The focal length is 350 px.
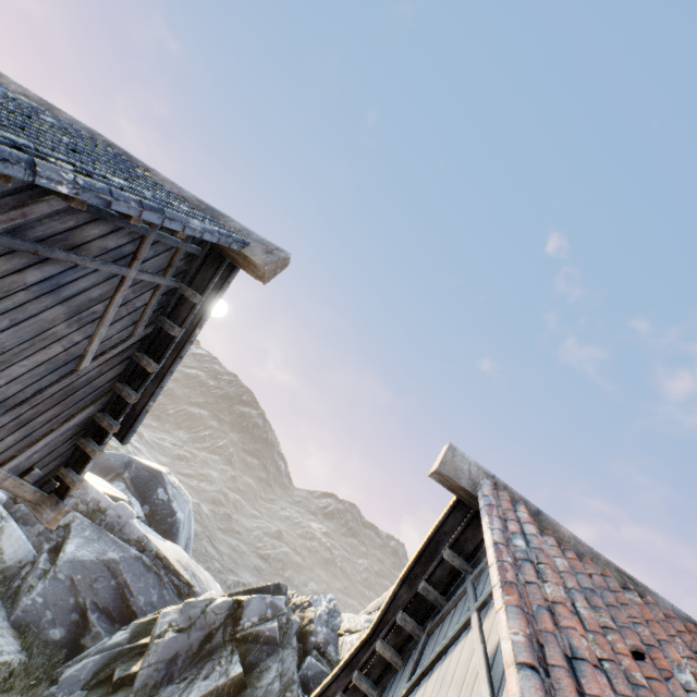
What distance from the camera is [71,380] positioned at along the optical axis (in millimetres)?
3340

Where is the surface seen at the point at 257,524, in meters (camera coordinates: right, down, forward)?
(-16.63, 32.16, 63.72)

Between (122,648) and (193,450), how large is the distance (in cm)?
7303

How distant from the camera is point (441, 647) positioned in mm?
2996

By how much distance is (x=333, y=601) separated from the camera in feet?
34.3

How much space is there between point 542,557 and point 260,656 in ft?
28.1

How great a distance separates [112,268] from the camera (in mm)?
3027

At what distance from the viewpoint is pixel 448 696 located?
257 centimetres

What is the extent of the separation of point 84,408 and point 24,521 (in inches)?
458

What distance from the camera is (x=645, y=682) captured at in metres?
1.98

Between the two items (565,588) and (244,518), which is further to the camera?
(244,518)

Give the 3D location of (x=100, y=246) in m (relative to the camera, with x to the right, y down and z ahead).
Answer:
(-2.04, -0.84, 2.87)

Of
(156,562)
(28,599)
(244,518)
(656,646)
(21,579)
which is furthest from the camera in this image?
(244,518)

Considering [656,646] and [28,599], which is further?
[28,599]

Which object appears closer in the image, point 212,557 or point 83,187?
point 83,187

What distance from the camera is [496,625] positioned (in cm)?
258

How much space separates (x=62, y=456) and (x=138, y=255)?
8.25ft

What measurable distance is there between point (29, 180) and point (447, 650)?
4.45 meters

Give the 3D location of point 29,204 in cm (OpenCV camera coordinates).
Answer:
(-210, -95, 229)

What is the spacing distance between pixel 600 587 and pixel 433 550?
140 cm

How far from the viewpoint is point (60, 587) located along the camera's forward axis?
9.56 meters

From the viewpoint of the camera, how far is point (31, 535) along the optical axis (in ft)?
35.7

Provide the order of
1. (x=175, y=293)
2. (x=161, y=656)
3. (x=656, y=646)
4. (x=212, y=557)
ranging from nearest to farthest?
(x=656, y=646), (x=175, y=293), (x=161, y=656), (x=212, y=557)
